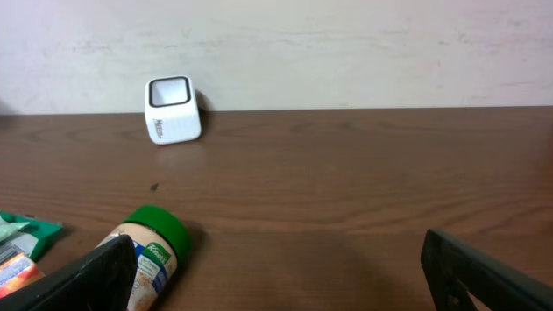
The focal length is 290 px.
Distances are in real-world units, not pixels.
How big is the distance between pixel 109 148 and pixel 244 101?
271 millimetres

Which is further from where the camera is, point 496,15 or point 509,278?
point 496,15

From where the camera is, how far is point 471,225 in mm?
311

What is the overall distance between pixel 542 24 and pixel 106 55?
0.805 meters

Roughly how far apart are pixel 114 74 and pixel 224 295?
0.530 meters

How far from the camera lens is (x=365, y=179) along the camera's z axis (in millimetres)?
391

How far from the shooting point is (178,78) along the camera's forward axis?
53.4 centimetres

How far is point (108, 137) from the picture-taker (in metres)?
0.527

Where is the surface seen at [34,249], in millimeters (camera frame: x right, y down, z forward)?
(-250, 97, 290)

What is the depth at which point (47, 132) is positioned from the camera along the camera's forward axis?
561 mm

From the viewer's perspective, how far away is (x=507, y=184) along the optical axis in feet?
1.206

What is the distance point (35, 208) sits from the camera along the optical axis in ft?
1.202

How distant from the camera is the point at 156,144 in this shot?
1.639ft

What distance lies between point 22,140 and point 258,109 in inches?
18.09

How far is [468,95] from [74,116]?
32.93 inches

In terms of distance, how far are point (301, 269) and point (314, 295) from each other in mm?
29

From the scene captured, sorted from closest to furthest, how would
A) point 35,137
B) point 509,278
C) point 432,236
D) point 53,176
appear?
point 509,278 → point 432,236 → point 53,176 → point 35,137

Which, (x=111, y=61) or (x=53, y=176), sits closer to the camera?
(x=53, y=176)

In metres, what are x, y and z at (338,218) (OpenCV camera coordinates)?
(0.072, 0.073, 0.329)

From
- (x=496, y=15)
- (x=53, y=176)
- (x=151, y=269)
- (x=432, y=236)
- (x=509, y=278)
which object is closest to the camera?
(x=509, y=278)

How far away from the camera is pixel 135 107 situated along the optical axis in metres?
0.621

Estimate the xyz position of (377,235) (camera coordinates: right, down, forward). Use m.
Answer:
(0.108, 0.085, 0.305)

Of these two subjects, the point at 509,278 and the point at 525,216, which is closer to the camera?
the point at 509,278
